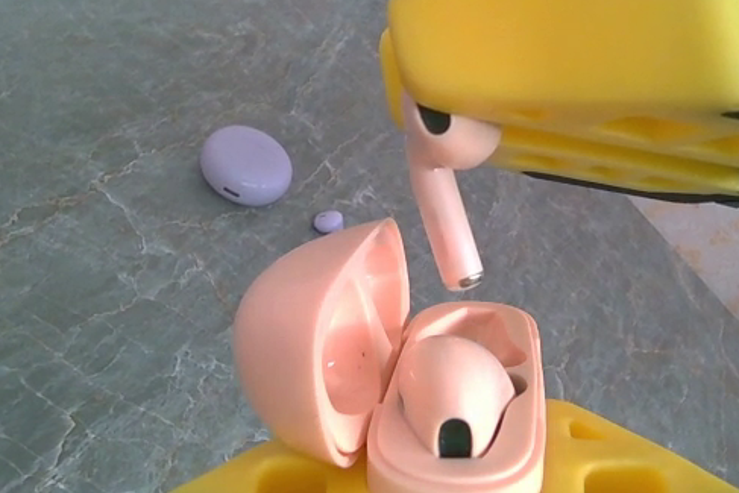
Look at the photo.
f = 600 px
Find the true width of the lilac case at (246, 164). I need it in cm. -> about 4.9 centimetres
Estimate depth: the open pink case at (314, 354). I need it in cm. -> about 6.0 centimetres
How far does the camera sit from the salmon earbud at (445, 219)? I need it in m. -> about 0.083 metres
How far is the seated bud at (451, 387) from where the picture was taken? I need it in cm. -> about 6.4 centimetres
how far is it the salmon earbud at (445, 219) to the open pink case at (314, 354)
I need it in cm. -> about 3.0 centimetres
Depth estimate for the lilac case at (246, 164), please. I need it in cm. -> about 31.7 centimetres
